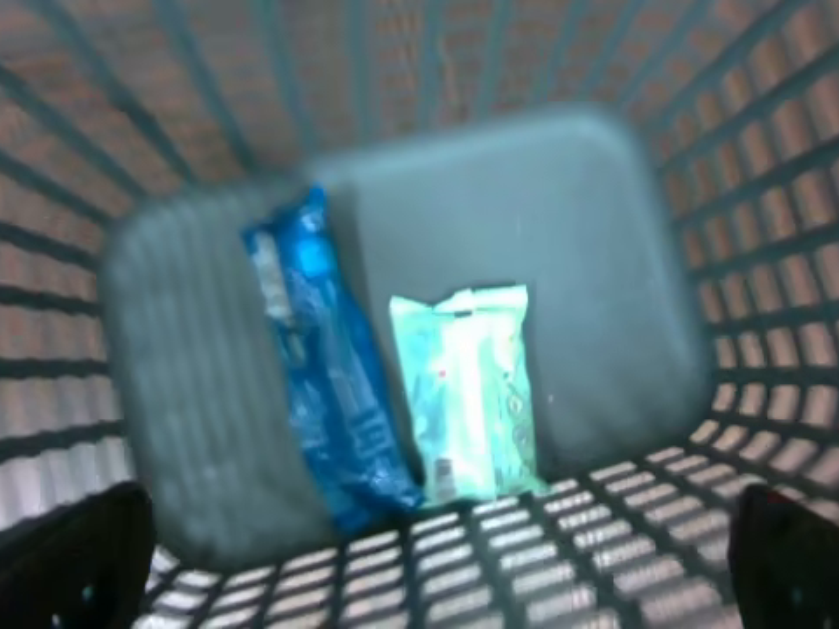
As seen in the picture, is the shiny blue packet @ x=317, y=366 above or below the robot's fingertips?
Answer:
The shiny blue packet @ x=317, y=366 appears above the robot's fingertips in the picture.
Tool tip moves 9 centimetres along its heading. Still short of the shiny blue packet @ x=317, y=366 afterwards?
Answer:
Yes
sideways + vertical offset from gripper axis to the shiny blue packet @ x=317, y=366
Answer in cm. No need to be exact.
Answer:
To center the shiny blue packet @ x=317, y=366 on the tool axis, the gripper moves 7 centimetres left and 10 centimetres down.
